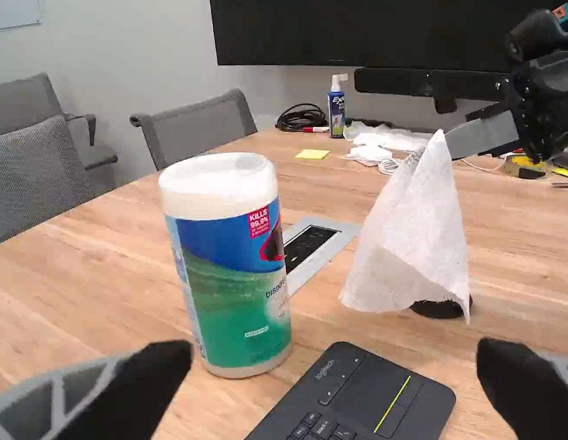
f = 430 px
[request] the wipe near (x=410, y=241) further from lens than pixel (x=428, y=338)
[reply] no
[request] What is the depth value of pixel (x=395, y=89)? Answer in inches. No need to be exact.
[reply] 48in
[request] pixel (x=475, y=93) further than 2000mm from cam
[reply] no
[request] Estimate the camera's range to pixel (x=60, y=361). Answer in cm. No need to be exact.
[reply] 49cm
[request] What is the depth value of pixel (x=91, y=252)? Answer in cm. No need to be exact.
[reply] 74cm
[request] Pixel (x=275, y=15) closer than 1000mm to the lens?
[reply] no
